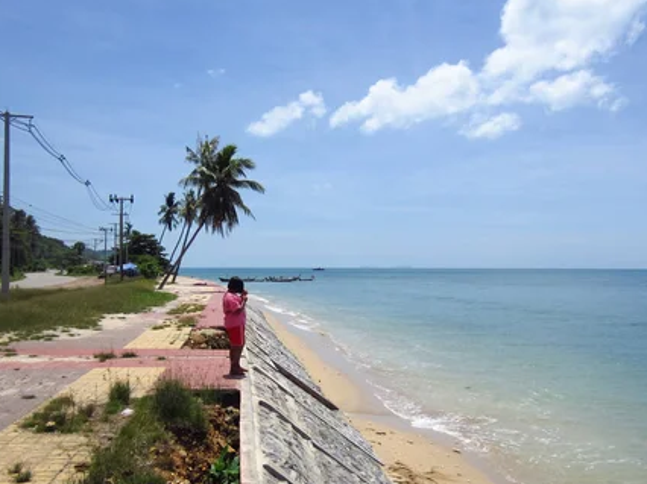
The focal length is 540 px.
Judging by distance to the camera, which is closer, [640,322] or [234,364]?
[234,364]

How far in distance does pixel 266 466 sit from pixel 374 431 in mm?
6301

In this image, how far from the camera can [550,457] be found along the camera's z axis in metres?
9.94

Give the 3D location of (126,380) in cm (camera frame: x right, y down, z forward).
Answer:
(-288, 205, 811)

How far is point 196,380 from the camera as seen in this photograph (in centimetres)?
821

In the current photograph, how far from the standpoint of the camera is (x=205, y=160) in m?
35.1

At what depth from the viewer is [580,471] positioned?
9269 mm

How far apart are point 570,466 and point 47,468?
27.9 feet

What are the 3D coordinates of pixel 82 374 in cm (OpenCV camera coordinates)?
(-397, 221, 917)

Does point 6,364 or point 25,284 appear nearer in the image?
point 6,364

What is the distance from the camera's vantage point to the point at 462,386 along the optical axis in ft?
50.9

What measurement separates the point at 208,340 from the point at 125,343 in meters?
1.90

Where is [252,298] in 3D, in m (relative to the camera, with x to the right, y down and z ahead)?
(-6.71, 5.48, 52.49)

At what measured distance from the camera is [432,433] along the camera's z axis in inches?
440

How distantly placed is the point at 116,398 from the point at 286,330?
1882 cm

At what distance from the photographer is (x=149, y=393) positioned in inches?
292

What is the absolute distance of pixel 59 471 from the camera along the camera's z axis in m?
5.12

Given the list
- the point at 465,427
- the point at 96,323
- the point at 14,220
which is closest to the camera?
the point at 465,427

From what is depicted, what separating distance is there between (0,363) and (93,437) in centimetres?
512

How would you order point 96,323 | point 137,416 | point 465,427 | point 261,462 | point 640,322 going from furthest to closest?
point 640,322
point 96,323
point 465,427
point 137,416
point 261,462

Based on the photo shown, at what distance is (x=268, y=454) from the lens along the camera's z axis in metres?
5.47

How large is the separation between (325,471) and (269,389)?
2353 mm

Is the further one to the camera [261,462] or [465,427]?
[465,427]
